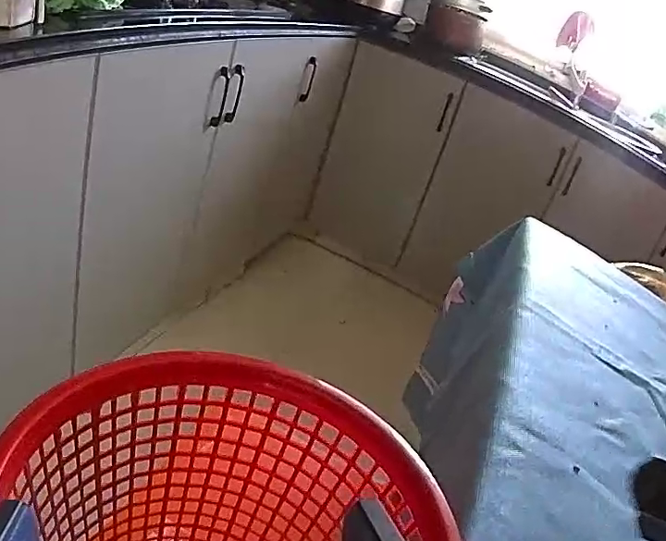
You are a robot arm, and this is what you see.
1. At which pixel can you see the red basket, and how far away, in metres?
49,432, 0.22 m
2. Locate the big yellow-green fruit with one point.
The camera can't see the big yellow-green fruit from here.
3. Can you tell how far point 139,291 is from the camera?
1.14 m, roughly.
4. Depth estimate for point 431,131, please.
1.73 m from the camera.
